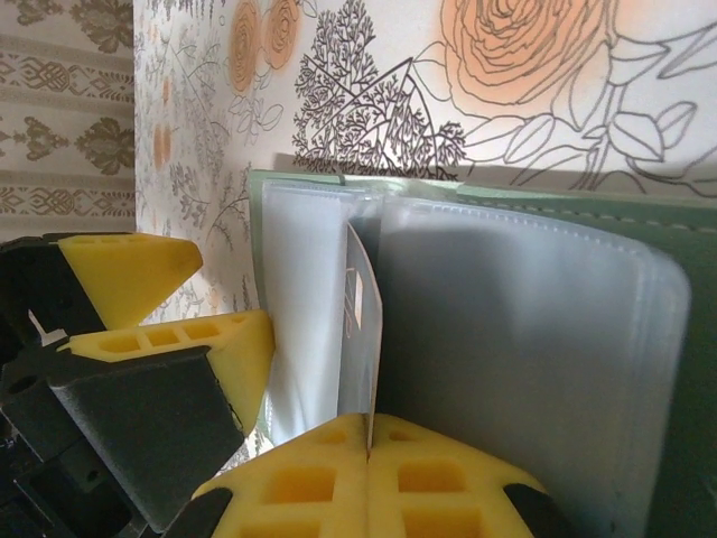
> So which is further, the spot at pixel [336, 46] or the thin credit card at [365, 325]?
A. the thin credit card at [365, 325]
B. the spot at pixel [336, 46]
B
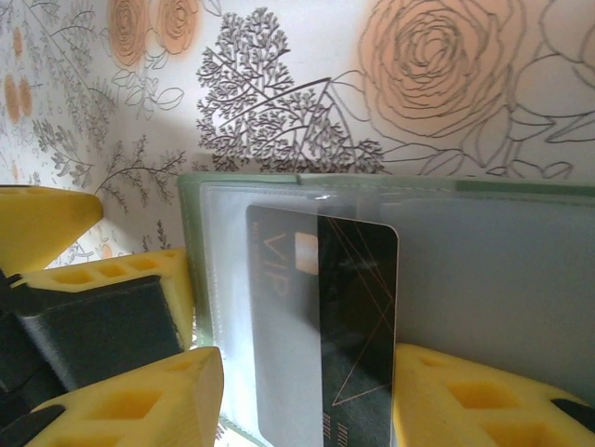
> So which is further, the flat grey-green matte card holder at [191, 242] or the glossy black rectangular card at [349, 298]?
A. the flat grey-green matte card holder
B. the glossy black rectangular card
A
